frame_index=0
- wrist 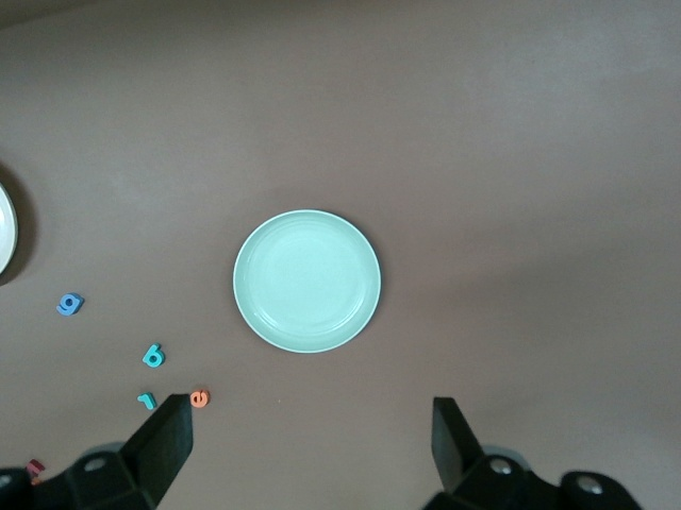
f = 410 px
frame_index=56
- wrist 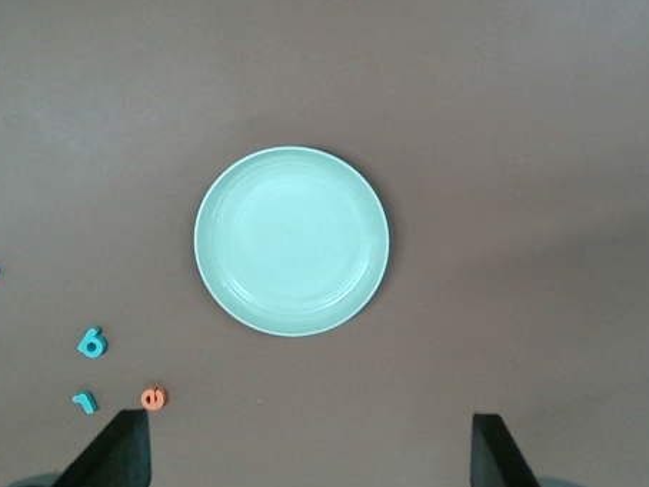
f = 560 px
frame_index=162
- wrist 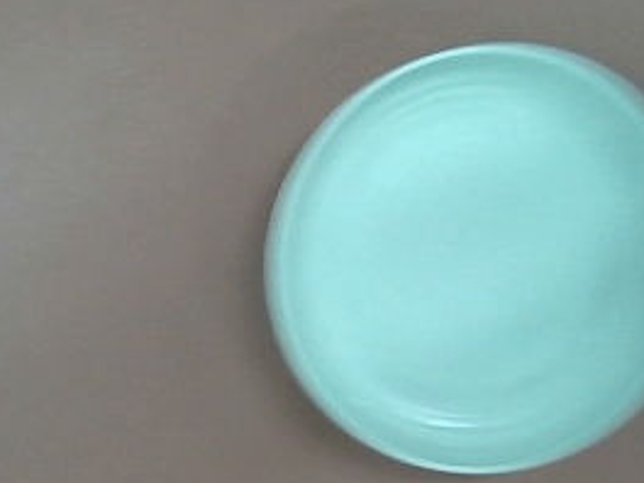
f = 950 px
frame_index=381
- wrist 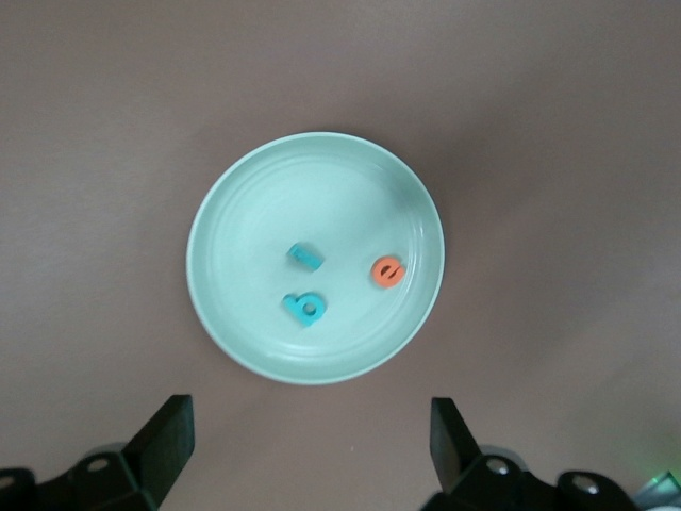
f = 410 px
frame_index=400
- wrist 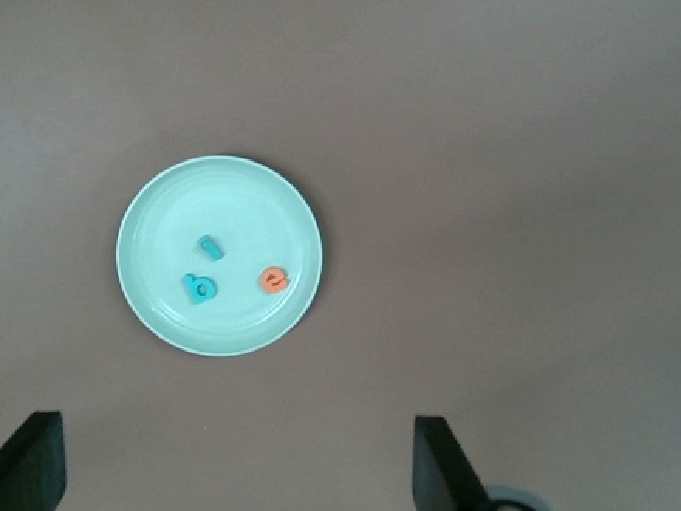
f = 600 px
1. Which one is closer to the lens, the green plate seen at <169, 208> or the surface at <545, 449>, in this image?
green plate seen at <169, 208>
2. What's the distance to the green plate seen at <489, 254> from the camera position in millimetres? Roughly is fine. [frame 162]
457
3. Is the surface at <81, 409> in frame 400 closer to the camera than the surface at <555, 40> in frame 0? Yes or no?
no
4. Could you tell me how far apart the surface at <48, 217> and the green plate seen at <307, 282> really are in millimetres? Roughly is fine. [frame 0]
369
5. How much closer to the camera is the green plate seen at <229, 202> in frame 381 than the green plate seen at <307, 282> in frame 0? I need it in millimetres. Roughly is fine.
269
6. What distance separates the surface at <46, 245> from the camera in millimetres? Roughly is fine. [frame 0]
571
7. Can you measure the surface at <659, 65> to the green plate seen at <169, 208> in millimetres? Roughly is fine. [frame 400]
499
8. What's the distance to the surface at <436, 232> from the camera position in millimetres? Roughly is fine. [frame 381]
330
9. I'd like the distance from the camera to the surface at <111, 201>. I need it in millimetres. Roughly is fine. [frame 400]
574
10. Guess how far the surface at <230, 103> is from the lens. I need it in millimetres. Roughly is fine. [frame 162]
451
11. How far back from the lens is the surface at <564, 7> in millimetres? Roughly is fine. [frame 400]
578
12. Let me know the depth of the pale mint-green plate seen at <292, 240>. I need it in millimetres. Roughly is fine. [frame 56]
585
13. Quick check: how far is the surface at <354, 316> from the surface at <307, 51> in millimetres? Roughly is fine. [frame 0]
360
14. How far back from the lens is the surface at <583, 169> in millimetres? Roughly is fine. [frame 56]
562
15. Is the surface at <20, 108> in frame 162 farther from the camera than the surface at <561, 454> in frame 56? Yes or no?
no
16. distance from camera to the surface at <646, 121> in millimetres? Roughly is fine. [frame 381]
366
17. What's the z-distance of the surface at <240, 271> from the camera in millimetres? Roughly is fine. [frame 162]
458
